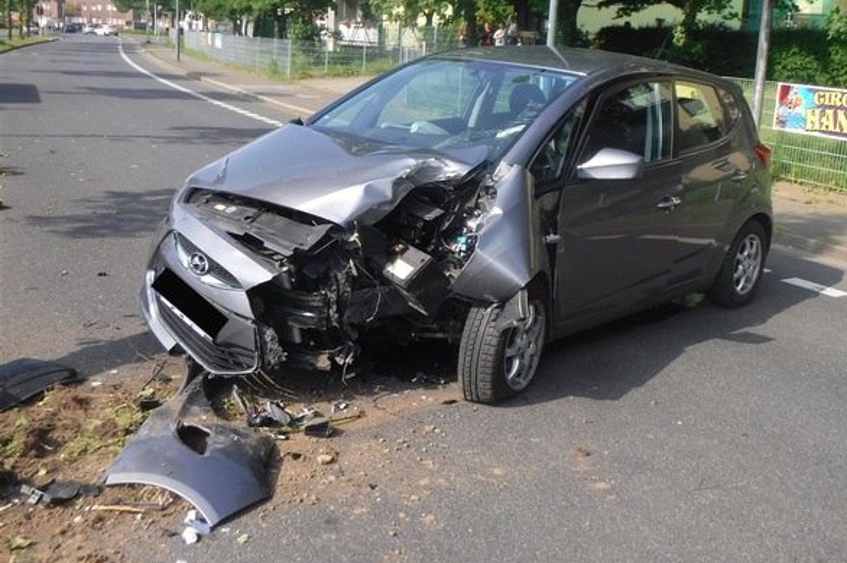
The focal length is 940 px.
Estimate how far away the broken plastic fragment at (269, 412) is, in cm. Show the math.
Opposite edges: (247, 414), (291, 415)
True size ≈ 19.5 cm
Size in pixels = sqrt((291 - 247)^2 + (415 - 414)^2) = 44 px
Depth = focal length * true size / size in pixels = 940 * 19.5 / 44 = 416.6 cm
